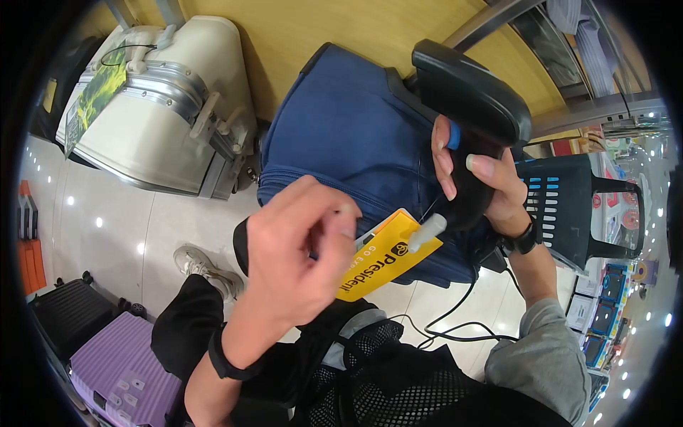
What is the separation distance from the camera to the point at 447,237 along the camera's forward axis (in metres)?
0.241

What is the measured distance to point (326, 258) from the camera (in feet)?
0.424

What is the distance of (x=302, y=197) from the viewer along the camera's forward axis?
13.9 cm

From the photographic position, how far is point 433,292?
859mm

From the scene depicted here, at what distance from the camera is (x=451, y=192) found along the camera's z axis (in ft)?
0.562

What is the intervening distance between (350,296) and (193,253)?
578 mm

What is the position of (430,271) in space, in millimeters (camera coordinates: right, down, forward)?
(101, 64, 256)

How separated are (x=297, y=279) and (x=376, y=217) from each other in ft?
0.359

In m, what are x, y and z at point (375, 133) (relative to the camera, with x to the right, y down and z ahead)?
(0.023, -0.077, 0.184)

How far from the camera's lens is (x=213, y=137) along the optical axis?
29.6cm

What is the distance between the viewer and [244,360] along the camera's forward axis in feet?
0.478

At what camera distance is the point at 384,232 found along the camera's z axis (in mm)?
204

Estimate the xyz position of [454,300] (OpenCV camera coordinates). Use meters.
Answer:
(0.465, 0.359, 0.857)

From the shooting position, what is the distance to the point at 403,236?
0.206 meters

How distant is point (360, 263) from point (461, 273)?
137mm
